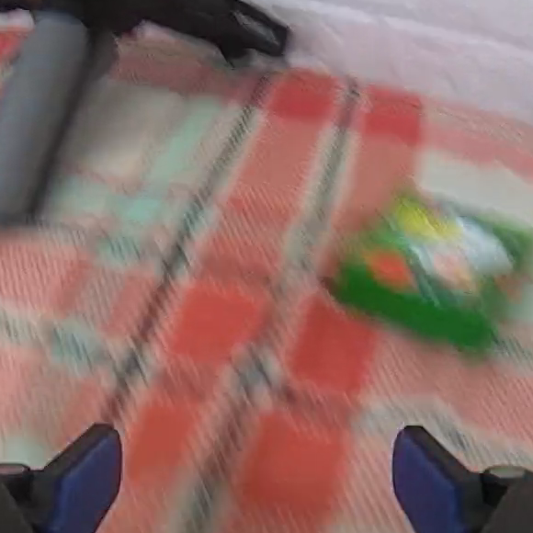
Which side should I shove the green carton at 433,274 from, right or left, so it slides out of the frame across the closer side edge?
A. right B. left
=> B.
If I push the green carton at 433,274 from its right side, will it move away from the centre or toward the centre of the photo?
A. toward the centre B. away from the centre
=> A.
